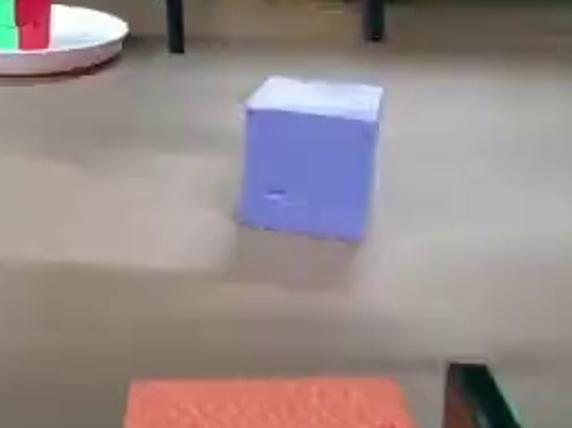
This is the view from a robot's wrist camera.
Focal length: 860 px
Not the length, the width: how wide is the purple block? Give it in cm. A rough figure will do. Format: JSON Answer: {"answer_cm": 6}
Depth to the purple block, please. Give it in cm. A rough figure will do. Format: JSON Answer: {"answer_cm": 39}
